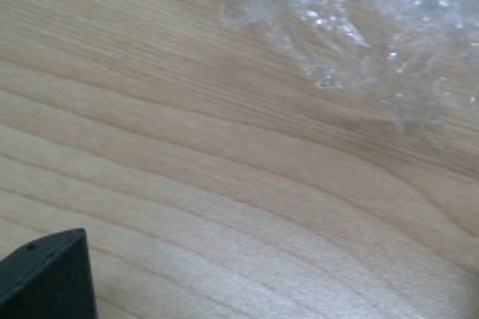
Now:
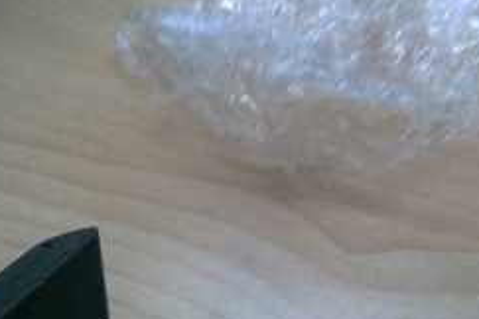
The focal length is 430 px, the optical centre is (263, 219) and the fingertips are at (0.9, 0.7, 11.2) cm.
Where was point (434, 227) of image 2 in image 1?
out of view
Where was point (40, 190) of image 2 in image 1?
[70, 131]
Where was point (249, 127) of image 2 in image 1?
[345, 67]
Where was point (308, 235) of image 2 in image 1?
[417, 210]
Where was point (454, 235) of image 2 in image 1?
out of view
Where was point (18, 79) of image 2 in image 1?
out of view
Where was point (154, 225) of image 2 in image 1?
[218, 185]
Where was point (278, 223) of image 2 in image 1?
[378, 193]
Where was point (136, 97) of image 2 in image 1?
[193, 23]
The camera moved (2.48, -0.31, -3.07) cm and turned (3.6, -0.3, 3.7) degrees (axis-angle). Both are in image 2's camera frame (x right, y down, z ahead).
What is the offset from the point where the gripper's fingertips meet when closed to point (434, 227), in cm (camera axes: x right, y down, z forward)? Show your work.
Same point in image 1: out of view, so can't triangulate
Depth ~ 13.8 cm
Right of the camera = (x - centre x) * depth / focal length = (434 - 263) * 13.8 / 430 = 5.5 cm
Down from the camera = (y - centre y) * depth / focal length = (227 - 219) * 13.8 / 430 = 0.3 cm
Offset = (right, down, depth) - fingertips = (5.5, 0.3, 13.8) - (0.9, 0.7, 11.2) = (4.6, -0.4, 2.6) cm
Between the fingers? no
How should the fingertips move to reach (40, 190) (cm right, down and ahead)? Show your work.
Same point in image 1: (70, 131)
Lens distortion: small
Corrected for the turn = (70, 131) rotated by (-3.6, 0.3, -3.7) degrees = (70, 171)
Shift in x = 70 - 40 = 30 px
Pixels from centre = 70 - 263 = -193 px
Depth = (focal length * move right - pixels from centre * move ahead) / shift = (430 * 2.48 - (-193) * (-3.07)) / 30 = (1066.4 - 592.51) / 30 = 473.89 / 30 = 15.8 cm
Right of the camera = (x - centre x) * depth / focal length = (40 - 263) * 15.8 / 430 = -8.2 cm
Down from the camera = (y - centre y) * depth / focal length = (190 - 219) * 15.8 / 430 = -1.1 cm
Offset = (right, down, depth) - fingertips = (-8.2, -1.1, 15.8) - (0.9, 0.7, 11.2) = (-9.1, -1.8, 4.6) cm
Between the fingers? no
